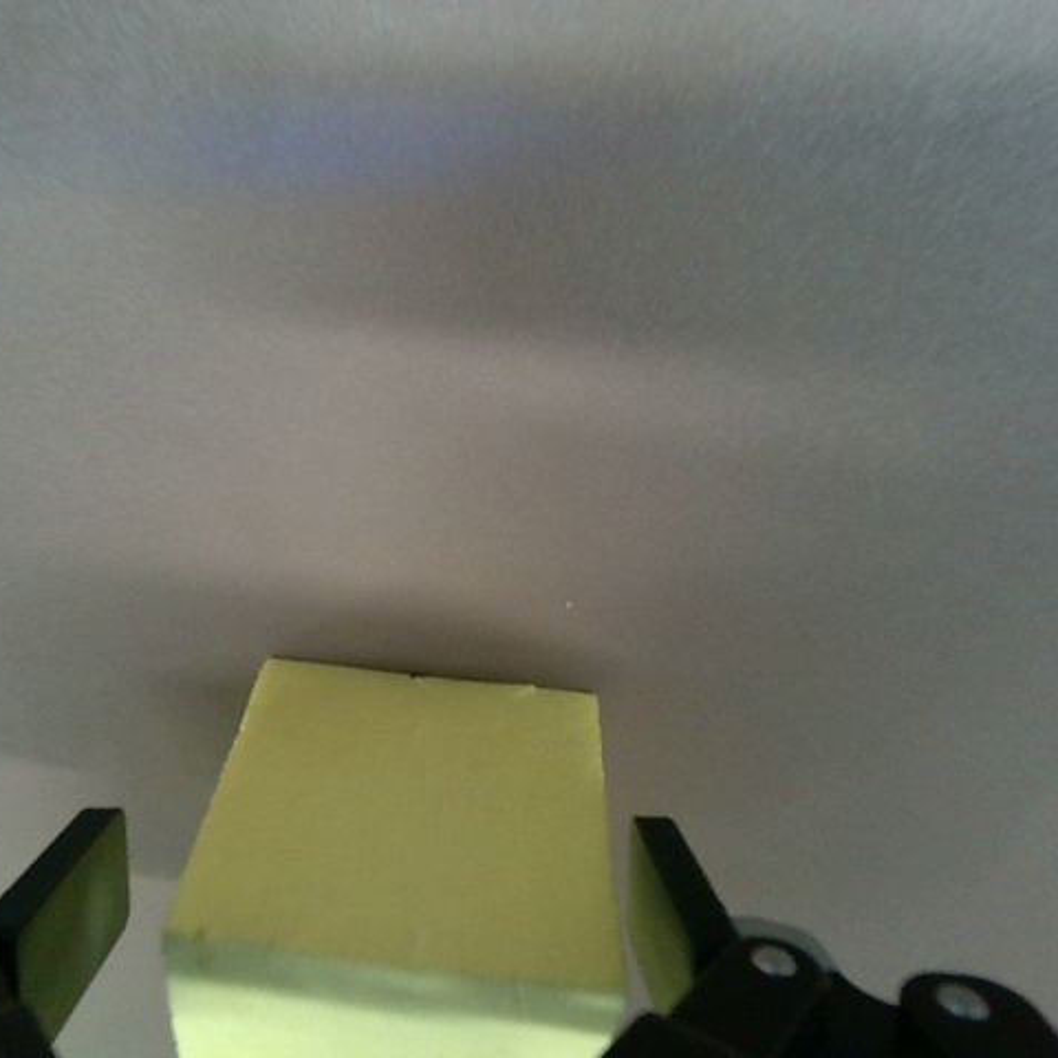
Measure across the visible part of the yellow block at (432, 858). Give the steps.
Physical size ≈ 6.1 cm
Endpoints: (192, 858), (607, 858)
Size in pixels = 607 - 192 = 415 px
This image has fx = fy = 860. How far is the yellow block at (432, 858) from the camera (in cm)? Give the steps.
Depth = focal length × physical size / size in pixels = 860 × 6.1 / 415 = 12.6 cm
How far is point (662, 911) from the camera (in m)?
0.13
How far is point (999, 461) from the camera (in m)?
0.13
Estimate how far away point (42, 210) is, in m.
0.12
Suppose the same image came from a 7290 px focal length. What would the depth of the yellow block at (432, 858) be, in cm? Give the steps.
Depth = focal length × physical size / size in pixels = 7290 × 6.1 / 415 = 107.2 cm
